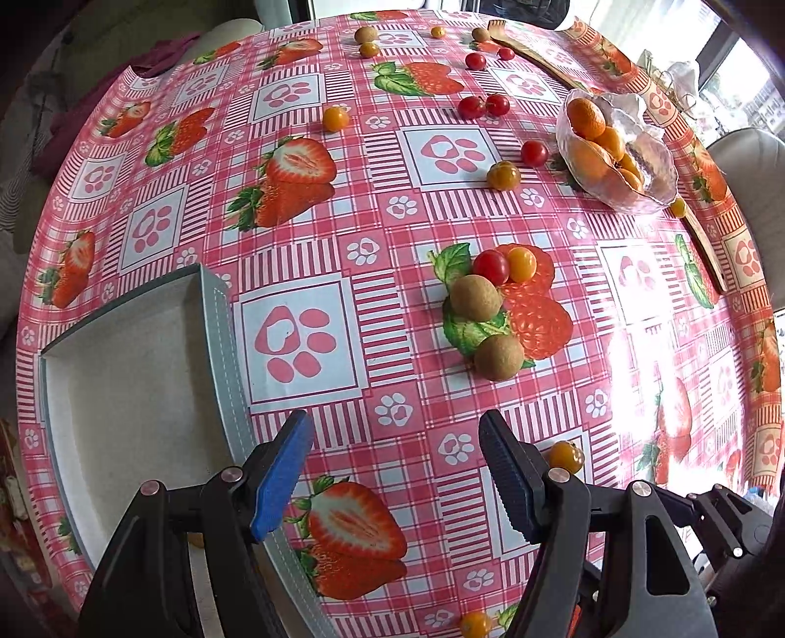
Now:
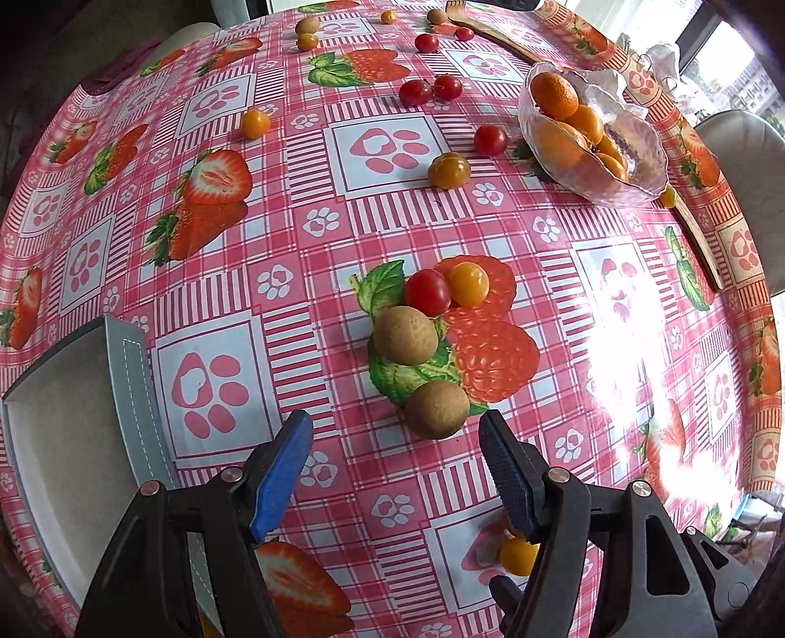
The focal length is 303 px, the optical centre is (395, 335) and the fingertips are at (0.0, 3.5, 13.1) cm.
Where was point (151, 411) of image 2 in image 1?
[233, 357]
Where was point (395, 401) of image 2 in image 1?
[463, 353]
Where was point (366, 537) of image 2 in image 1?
[431, 474]
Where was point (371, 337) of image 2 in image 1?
[445, 300]
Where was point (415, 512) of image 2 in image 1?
[475, 451]
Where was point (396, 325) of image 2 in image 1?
[471, 288]
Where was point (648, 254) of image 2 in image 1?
[660, 256]
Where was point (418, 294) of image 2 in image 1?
[484, 269]
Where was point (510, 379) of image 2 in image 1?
[550, 342]
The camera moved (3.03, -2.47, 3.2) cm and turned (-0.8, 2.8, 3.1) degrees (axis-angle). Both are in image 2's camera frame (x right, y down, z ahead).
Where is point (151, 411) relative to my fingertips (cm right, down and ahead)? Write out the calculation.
In image 1: (233, 357)
Lens distortion: too large to triangulate
Estimated depth: about 11.8 cm
Right of the camera: about -12.9 cm
Down from the camera: about 4.0 cm
From the fingertips = (right, down, depth) - fingertips = (-12.9, 4.0, 11.8) - (0.0, 3.5, 13.1) = (-12.9, 0.5, -1.3) cm
Between the fingers? no
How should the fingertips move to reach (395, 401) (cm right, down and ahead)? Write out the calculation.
In image 1: (463, 353)
Lens distortion: small
Corrected for the turn = (463, 353) rotated by (0.8, -2.8, -3.1) degrees = (448, 345)
Disparity in y = 345 - 401 = -56 px
Pixels from centre = 345 - 335 = 10 px
Depth = (focal length * move down - pixels from centre * move ahead) / disparity = (303 * (-2.47) - 10 * 3.2) / (-56) = (-748.41 - 32) / (-56) = -780.41 / (-56) = 13.9 cm
Right of the camera = (x - centre x) * depth / focal length = (395 - 395) * 13.9 / 303 = 0.0 cm
Down from the camera = (y - centre y) * depth / focal length = (401 - 335) * 13.9 / 303 = 3.0 cm
From the fingertips = (right, down, depth) - fingertips = (0.0, 3.0, 13.9) - (0.0, 3.5, 13.1) = (0.0, -0.5, 0.8) cm
Between the fingers? maybe
